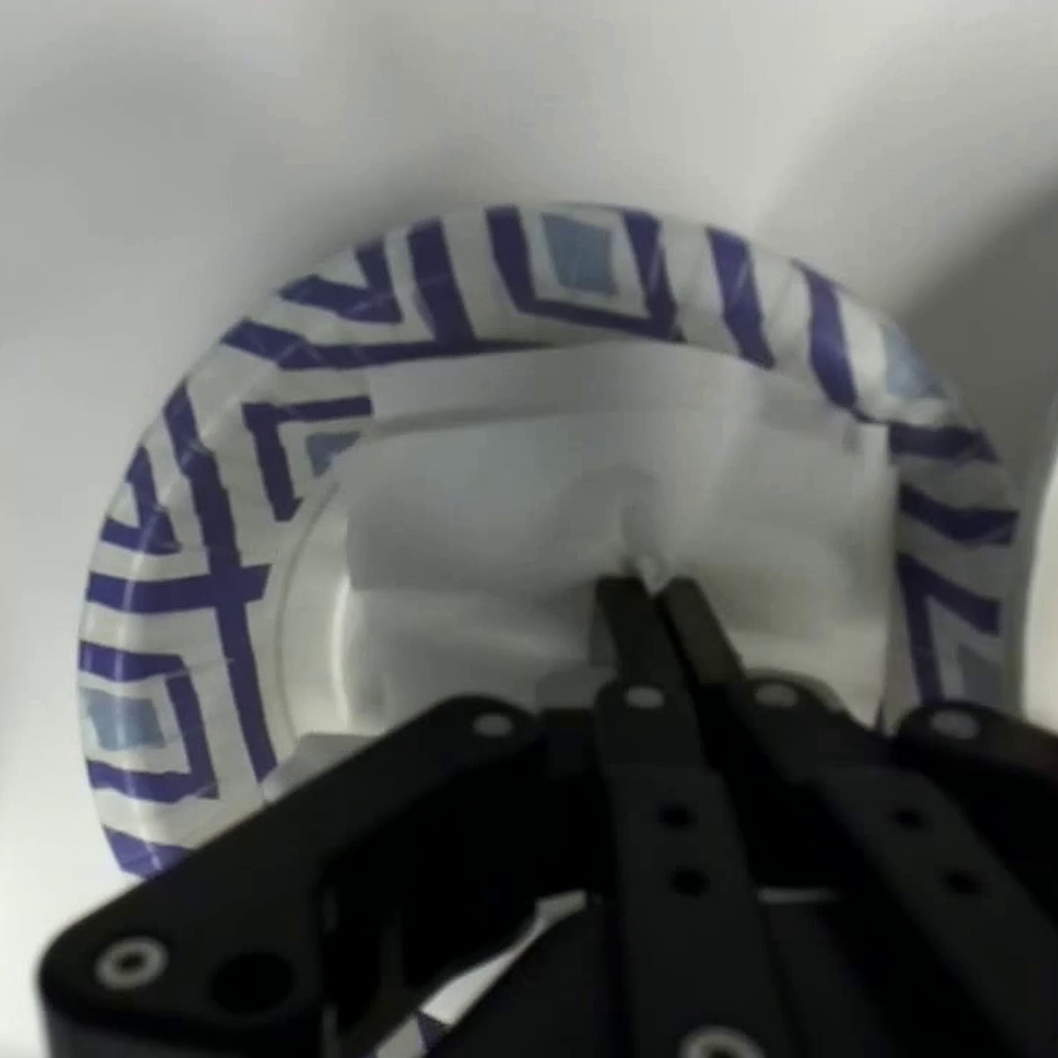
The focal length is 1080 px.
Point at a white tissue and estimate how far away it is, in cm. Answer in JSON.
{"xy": [562, 468], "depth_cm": 17.1}
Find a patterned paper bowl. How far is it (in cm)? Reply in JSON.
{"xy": [509, 276], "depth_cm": 16.8}
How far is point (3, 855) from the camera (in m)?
0.221
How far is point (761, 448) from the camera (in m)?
0.167
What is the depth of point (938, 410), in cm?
16.4
